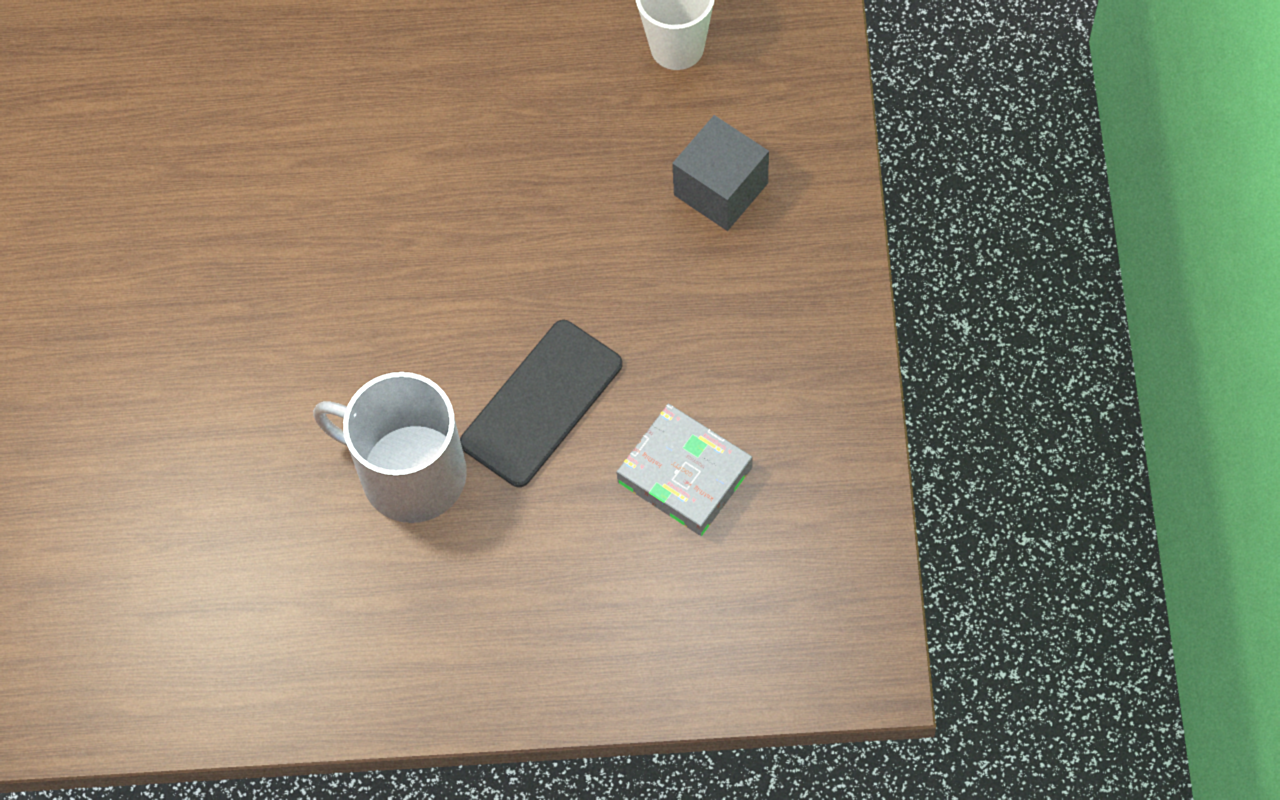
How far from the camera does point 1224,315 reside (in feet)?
8.301

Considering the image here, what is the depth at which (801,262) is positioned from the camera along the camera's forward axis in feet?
7.354

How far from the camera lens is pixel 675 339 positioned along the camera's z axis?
2217 millimetres

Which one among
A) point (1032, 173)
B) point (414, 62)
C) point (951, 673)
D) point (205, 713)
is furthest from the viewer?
point (1032, 173)

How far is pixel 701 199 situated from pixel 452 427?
0.317m

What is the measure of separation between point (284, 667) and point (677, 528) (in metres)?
0.332

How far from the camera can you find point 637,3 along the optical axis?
224.8cm

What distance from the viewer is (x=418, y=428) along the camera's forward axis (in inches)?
86.18

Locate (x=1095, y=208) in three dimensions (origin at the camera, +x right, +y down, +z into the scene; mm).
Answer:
(532, -224, 3120)

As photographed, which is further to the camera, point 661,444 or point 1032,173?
point 1032,173

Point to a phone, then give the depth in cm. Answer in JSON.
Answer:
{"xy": [541, 403], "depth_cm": 219.0}

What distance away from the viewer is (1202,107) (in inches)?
101.29

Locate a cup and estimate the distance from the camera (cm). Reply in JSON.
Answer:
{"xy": [676, 30], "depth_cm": 224.1}

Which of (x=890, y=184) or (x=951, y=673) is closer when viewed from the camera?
(x=951, y=673)

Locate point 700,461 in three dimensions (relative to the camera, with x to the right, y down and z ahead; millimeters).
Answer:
(49, 49, 2146)

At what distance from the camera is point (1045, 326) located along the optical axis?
3.062 m

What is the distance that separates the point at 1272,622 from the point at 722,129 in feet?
2.234

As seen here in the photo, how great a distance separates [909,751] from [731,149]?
89.9 cm

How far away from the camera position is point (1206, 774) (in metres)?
2.757
